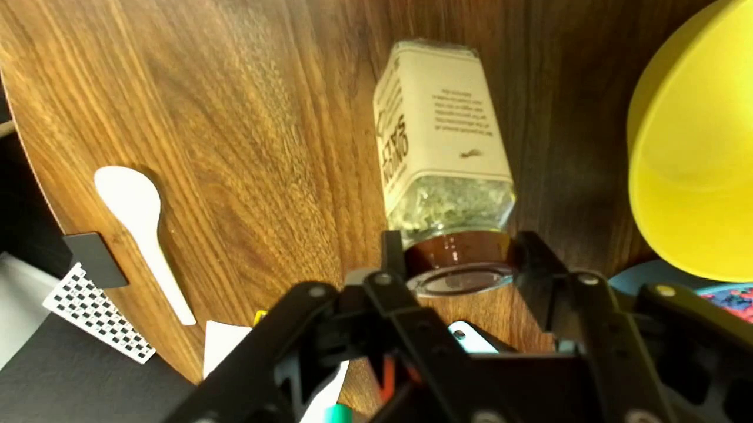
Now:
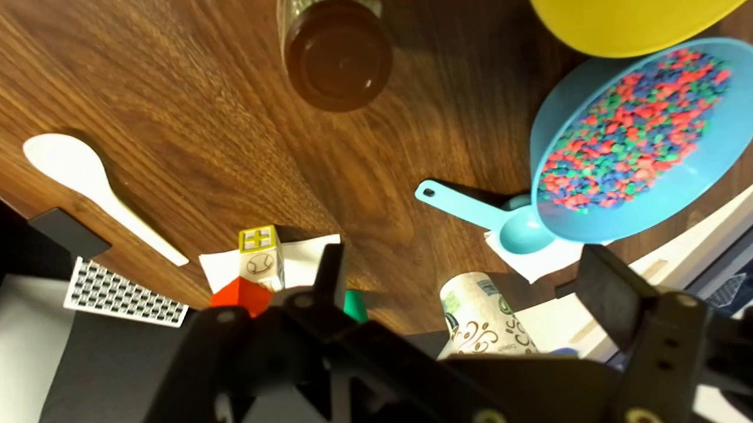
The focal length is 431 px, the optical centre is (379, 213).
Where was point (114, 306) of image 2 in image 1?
[89, 321]
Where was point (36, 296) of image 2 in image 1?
[21, 284]
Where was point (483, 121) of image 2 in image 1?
hidden
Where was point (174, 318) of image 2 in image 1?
[141, 353]
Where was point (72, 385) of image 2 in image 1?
[10, 389]
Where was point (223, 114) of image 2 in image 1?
[292, 200]
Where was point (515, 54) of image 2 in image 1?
[586, 232]
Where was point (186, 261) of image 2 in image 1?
[193, 322]
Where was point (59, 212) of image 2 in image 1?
[96, 237]
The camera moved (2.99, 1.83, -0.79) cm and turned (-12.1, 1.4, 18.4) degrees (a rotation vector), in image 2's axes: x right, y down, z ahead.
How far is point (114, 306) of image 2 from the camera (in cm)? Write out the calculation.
In image 1: (89, 321)
Lens distortion: small
Corrected for the turn = (89, 321) rotated by (12.1, -1.4, -18.4) degrees = (122, 314)
Shift in x = 122 - 114 = 8 px, too small to triangulate
Depth: about 123.5 cm
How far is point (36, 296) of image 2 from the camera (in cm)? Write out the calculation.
In image 1: (21, 284)
Lens distortion: small
Corrected for the turn = (21, 284) rotated by (12.1, -1.4, -18.4) degrees = (43, 303)
Shift in x = 43 - 36 = 7 px, too small to triangulate
Depth: about 143.9 cm
